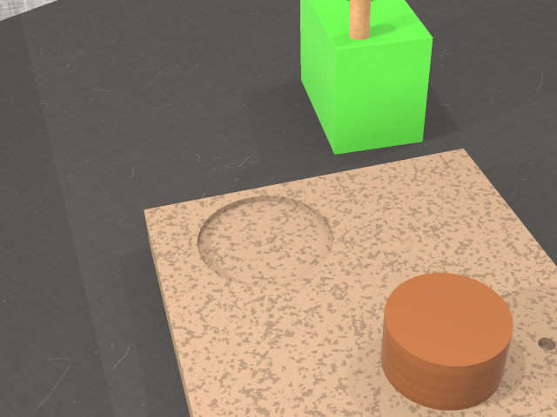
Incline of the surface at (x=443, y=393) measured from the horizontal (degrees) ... 90
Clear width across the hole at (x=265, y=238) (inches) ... 2
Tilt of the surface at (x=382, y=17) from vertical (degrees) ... 90
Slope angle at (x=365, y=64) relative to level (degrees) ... 90
